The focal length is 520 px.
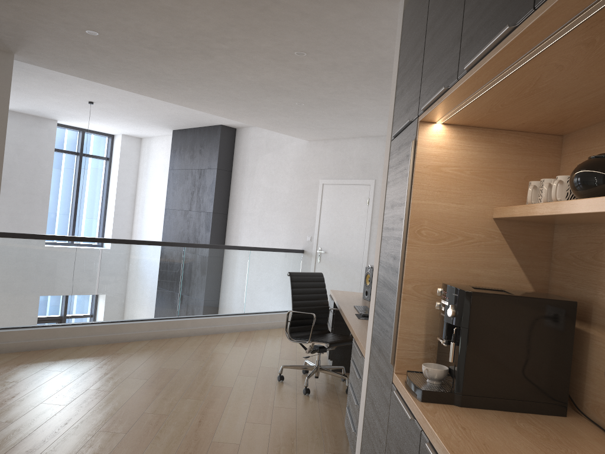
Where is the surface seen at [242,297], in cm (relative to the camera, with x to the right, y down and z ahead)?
(-79, 92, 689)

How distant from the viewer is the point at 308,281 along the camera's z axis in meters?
4.93

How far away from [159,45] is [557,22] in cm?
352

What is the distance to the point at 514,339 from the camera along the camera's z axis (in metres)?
1.76

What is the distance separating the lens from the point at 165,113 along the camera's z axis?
8.27 m

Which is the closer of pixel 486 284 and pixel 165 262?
pixel 486 284

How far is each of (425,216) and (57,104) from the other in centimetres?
788

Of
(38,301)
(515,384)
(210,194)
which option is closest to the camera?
(515,384)

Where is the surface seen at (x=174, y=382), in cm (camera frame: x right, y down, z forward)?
(-108, 131, 444)

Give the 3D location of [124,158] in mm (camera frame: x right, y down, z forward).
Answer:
(-3731, -1429, 10975)

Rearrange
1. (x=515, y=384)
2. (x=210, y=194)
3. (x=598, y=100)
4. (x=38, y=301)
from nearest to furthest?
1. (x=598, y=100)
2. (x=515, y=384)
3. (x=38, y=301)
4. (x=210, y=194)

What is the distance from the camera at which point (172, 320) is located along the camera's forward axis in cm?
605

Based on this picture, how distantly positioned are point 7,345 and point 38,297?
0.51 metres

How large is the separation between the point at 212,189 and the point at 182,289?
2885mm

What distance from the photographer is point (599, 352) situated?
68.5 inches

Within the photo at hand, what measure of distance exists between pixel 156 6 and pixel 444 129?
2.15m

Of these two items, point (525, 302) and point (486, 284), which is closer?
point (525, 302)

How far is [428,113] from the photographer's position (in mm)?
1987

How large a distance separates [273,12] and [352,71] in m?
1.18

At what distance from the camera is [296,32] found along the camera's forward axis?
138 inches

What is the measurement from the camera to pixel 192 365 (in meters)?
4.99

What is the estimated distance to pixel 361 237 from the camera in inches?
272

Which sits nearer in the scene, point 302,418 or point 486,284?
point 486,284
